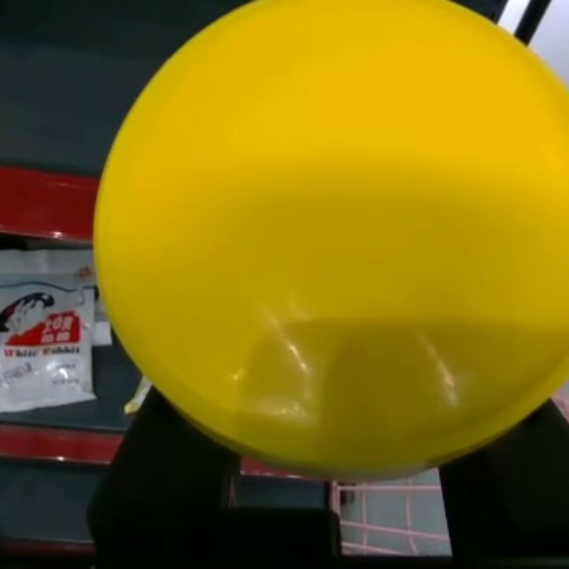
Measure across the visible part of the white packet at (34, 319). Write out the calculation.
Real size ~ 21.2 cm
Endpoints: (34, 252), (34, 408)
Size in pixels = 408 - 252 = 156 px
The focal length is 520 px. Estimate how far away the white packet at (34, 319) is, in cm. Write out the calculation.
Depth = focal length * real size / size in pixels = 520 * 21.2 / 156 = 70.7 cm
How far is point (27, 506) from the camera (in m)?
0.946
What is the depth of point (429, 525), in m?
1.111
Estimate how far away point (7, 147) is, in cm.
31.3
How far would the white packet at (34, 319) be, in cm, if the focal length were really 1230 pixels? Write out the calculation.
Depth = focal length * real size / size in pixels = 1230 * 21.2 / 156 = 167.2 cm
